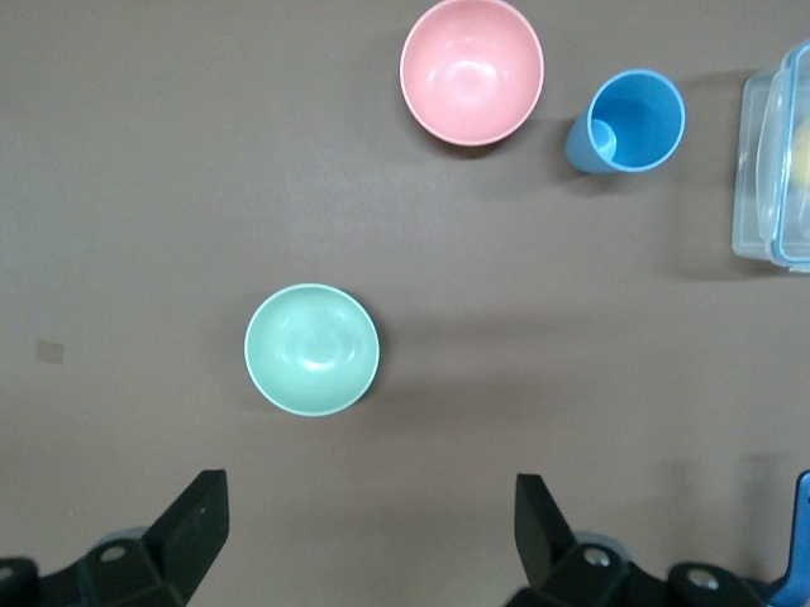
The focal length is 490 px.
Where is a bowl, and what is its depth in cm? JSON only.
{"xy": [310, 338], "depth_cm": 53.6}
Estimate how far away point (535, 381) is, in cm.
54.8
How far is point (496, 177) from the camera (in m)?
0.521
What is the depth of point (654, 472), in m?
0.561
